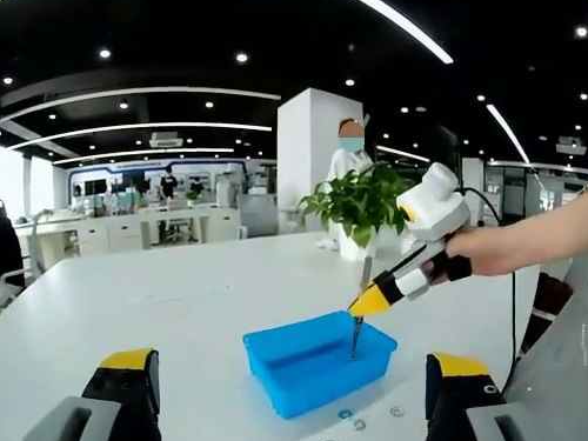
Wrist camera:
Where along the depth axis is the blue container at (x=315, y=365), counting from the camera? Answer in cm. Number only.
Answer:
30.6
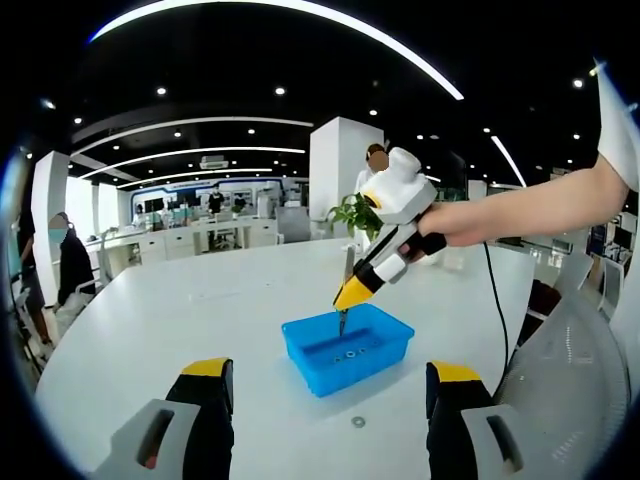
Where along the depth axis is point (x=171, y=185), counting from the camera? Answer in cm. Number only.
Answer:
383.7
